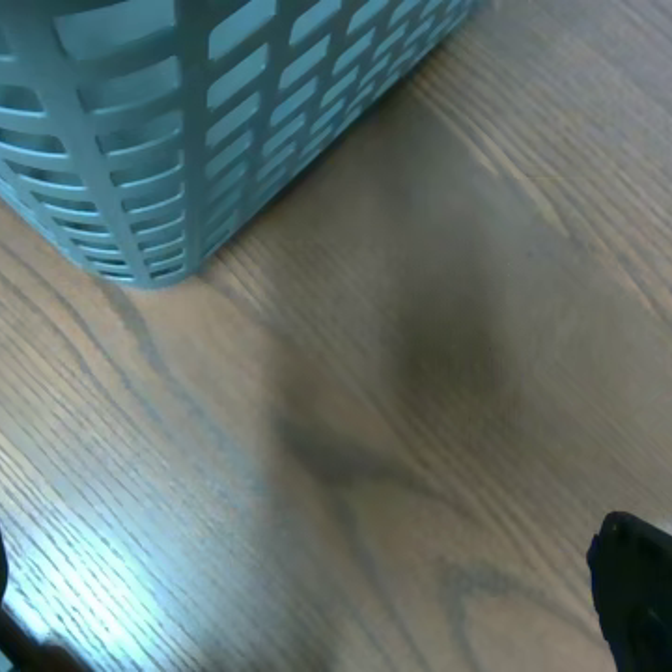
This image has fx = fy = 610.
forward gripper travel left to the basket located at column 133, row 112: 0.108 m
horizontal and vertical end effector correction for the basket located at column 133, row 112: Left: 0.044 m, up: 0.054 m
